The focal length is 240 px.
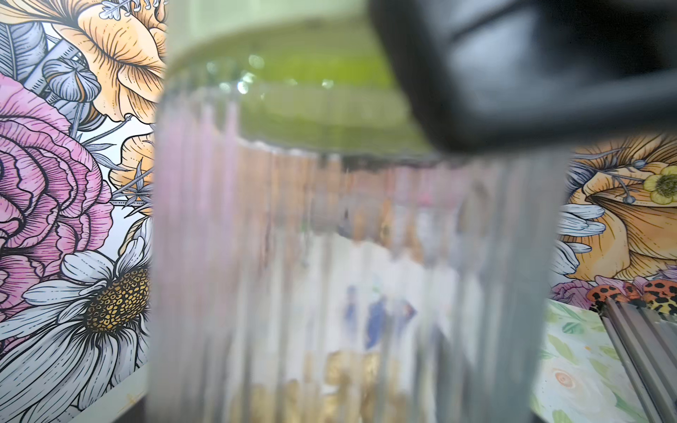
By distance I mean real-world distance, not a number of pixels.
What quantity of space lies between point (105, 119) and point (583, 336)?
882mm

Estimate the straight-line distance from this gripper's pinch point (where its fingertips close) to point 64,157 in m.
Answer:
0.435

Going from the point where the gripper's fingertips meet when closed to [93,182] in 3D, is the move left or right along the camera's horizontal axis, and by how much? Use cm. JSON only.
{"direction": "left", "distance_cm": 34.6}

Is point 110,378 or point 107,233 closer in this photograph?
point 107,233

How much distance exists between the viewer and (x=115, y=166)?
36.4 cm

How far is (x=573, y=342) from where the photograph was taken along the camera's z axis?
43.4cm

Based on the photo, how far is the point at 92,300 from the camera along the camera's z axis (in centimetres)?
36.1

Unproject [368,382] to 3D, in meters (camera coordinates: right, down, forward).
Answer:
(0.050, 0.223, 0.319)

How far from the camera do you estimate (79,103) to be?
0.322m

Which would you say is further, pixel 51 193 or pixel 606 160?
pixel 606 160

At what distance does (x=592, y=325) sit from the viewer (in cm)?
46.8

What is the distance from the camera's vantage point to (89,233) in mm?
348

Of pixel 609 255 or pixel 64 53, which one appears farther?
pixel 609 255

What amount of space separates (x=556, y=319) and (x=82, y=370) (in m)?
0.844

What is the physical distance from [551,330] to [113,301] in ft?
2.576

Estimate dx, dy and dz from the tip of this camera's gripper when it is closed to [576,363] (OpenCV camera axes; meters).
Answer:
(0.414, 0.202, 0.305)

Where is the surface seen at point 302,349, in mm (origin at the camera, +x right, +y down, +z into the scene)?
(-43, 200, 350)

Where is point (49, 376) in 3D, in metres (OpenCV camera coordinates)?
(-0.394, 0.227, 0.331)

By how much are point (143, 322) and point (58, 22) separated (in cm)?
43.4

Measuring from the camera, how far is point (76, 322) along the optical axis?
348 mm

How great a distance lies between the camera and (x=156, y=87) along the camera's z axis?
39.4cm

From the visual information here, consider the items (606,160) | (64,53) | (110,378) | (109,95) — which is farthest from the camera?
(606,160)

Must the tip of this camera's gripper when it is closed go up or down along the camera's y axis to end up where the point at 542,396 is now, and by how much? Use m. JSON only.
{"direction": "down", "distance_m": 0.220}

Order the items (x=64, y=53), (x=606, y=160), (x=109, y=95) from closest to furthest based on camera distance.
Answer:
(x=64, y=53) < (x=109, y=95) < (x=606, y=160)

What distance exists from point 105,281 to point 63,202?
0.415ft

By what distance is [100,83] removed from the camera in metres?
0.338

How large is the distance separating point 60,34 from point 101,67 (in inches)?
1.80
